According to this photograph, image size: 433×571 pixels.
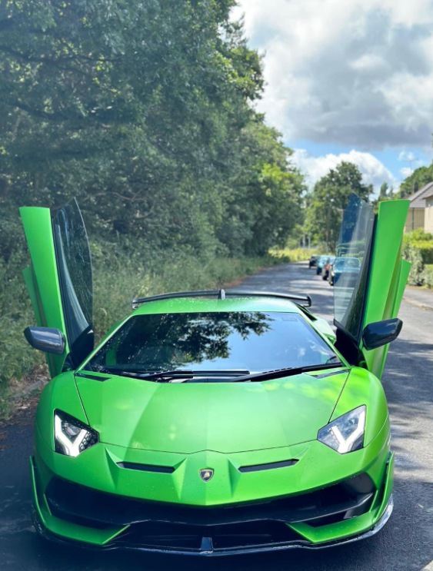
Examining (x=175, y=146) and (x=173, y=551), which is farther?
(x=175, y=146)

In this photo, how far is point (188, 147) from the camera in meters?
20.0

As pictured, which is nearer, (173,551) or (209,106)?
(173,551)

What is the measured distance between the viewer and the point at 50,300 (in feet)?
14.6

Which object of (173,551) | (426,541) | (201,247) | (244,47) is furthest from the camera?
(244,47)

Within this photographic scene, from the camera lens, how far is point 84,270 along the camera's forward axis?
5031 millimetres

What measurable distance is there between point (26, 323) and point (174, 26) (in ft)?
27.6

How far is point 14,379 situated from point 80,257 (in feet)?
9.54

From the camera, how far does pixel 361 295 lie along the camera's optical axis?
4672 millimetres

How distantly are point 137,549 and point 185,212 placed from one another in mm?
23015

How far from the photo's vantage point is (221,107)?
19.1 metres

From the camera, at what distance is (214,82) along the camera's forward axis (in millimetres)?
17031

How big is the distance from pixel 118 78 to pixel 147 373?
11121 mm

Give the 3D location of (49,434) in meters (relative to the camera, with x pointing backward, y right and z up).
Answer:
(-3.22, -0.89, -0.80)

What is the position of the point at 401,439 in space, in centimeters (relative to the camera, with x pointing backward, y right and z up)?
(-516, 158, -132)

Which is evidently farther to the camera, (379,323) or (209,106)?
(209,106)

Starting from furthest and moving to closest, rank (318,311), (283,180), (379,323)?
(283,180)
(318,311)
(379,323)

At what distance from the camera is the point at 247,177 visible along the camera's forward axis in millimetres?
40750

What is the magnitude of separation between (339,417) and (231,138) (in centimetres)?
3031

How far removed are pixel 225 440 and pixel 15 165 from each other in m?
13.4

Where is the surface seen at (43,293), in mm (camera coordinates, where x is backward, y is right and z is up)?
(-4480, -1286, -63)

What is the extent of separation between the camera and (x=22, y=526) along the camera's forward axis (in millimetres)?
3486

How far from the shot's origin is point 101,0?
35.1 feet
